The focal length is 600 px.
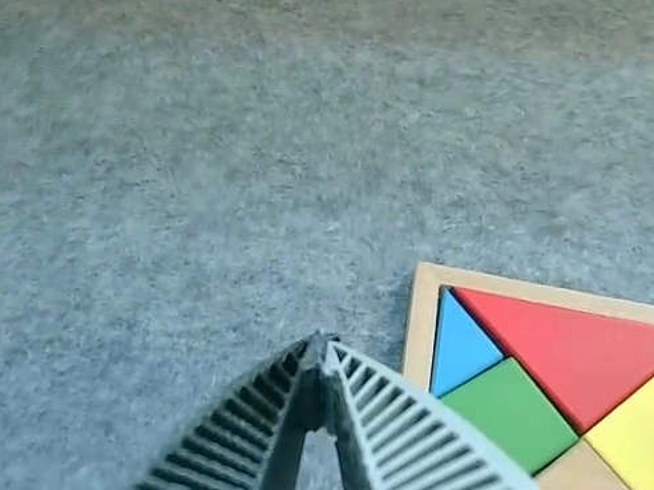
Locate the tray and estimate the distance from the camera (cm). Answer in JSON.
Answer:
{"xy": [422, 322], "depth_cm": 22.1}

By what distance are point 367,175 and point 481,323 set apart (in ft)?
0.303

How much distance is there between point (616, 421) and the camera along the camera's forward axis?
0.198 m

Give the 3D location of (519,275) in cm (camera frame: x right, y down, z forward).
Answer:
(8.1, 1.3, 24.8)

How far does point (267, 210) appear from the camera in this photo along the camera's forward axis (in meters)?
0.261

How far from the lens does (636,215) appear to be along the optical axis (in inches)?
10.75

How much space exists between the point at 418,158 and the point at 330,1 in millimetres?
140

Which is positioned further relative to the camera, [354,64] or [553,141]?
[354,64]

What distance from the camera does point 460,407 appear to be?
0.654 ft

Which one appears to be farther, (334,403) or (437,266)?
(437,266)

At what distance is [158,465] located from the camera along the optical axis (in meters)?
0.088

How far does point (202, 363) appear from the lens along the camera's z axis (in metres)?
0.215

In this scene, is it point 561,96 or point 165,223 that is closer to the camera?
point 165,223

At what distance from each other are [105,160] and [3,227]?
51 mm

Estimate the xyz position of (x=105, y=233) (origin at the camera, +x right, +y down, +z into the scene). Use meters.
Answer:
(-0.089, -0.005, 0.248)

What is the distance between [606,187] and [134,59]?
0.246 m

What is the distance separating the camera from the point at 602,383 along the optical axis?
0.208 meters

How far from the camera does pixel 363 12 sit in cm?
36.4
